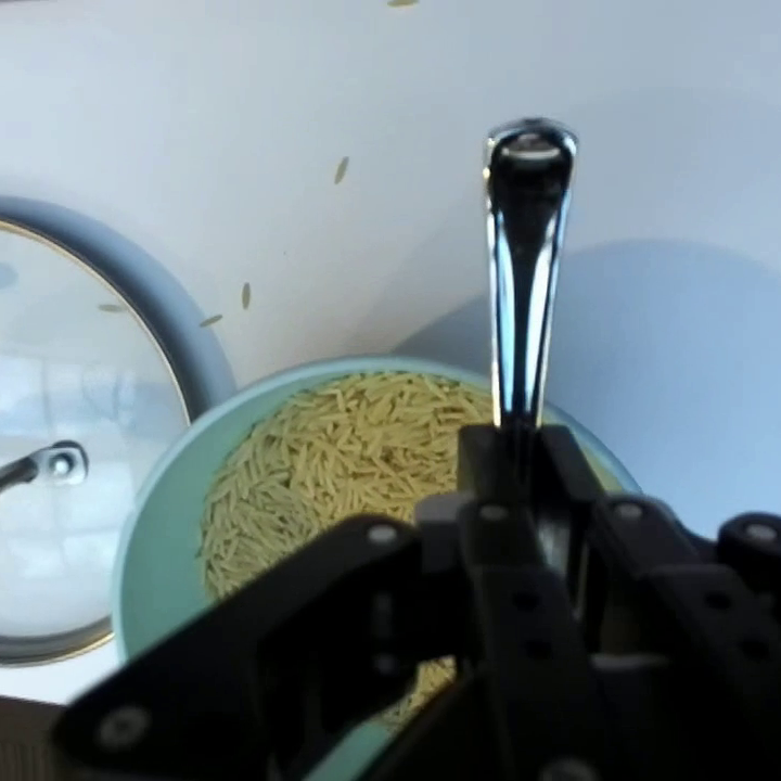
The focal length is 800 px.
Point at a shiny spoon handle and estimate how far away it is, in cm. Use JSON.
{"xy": [532, 144], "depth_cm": 15.1}
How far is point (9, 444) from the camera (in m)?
0.290
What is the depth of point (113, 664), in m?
0.308
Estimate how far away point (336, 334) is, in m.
0.269
